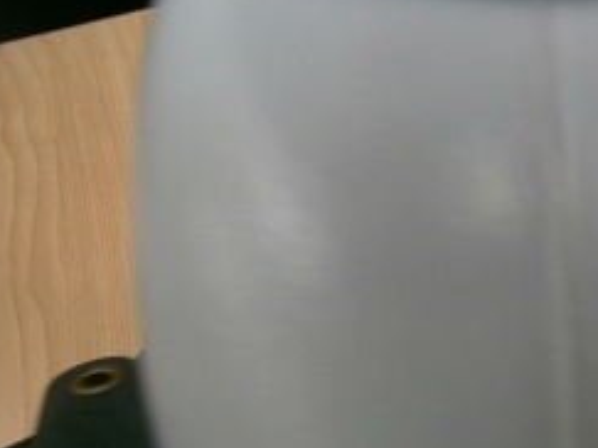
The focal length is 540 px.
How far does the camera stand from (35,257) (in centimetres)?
30.4

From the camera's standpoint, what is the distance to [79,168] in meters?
0.346

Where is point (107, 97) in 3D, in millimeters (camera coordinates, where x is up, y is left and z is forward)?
(86, 129, 391)

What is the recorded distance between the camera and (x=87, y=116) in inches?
14.95

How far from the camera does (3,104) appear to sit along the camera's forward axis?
15.89 inches

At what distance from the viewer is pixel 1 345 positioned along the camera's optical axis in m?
0.270

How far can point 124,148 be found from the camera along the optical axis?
1.155ft

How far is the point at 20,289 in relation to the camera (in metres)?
0.292

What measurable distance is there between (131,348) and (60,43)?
0.295 meters

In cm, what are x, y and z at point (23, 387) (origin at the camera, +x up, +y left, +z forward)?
(-7.3, 12.0, 25.4)

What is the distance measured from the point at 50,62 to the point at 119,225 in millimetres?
191

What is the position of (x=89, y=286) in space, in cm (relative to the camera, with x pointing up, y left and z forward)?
(-3.2, 10.3, 28.5)

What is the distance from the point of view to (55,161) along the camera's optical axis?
0.354 m

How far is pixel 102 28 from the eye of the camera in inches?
17.87

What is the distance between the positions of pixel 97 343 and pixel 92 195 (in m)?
0.101

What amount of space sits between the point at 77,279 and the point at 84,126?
0.416 ft
